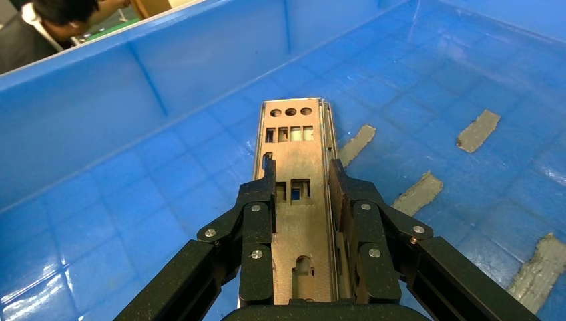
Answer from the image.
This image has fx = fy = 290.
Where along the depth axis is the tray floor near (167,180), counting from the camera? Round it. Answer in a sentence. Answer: I'd estimate 20 cm.
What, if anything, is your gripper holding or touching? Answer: A slotted metal casing
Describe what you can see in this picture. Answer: Black gripper fingers hold a long metal casing with holes and slots above a blue, raised-sided container with strips of grey tape on its floor, while a person is partly visible in the background at the top left.
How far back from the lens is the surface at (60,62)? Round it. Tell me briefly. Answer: Close to 17 cm.
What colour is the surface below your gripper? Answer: The surface is blue.
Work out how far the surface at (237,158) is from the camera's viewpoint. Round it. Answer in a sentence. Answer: The camera is 21 cm from the surface at (237,158).
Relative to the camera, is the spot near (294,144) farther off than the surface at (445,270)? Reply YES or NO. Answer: YES
